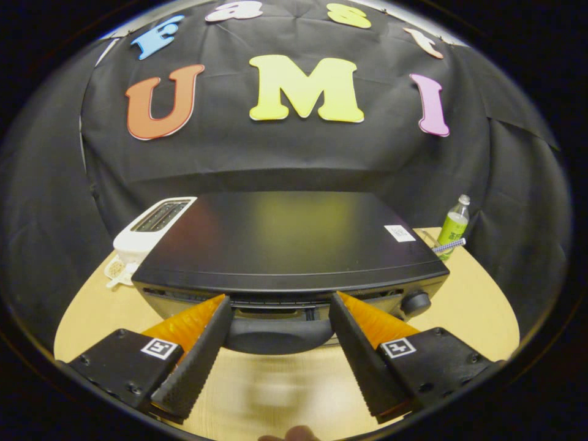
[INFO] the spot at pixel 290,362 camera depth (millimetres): 215
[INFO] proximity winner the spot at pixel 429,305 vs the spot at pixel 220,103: spot at pixel 429,305
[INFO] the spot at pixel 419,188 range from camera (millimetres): 634
